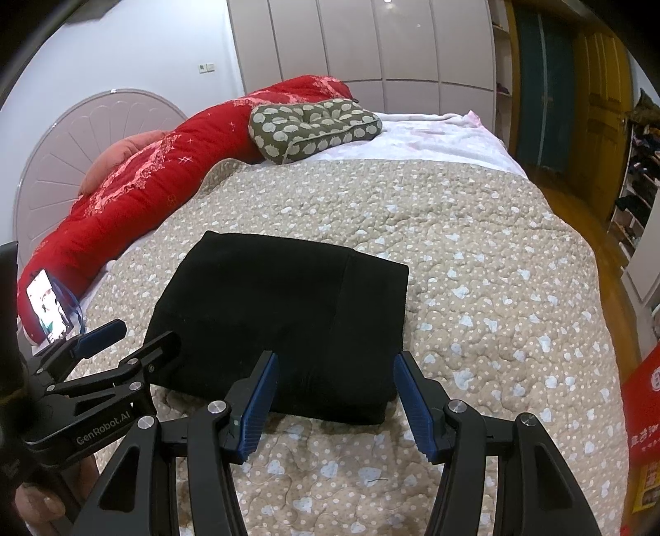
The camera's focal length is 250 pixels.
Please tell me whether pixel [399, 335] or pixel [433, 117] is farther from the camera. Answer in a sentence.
Between pixel [399, 335] and pixel [433, 117], the greater distance from the camera belongs to pixel [433, 117].

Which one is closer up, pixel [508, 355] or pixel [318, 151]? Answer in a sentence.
Between pixel [508, 355] and pixel [318, 151], the one more in the foreground is pixel [508, 355].

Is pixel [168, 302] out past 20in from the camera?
No.

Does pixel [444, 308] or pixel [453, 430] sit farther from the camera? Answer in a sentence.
Of pixel [444, 308] and pixel [453, 430], the one farther from the camera is pixel [444, 308].

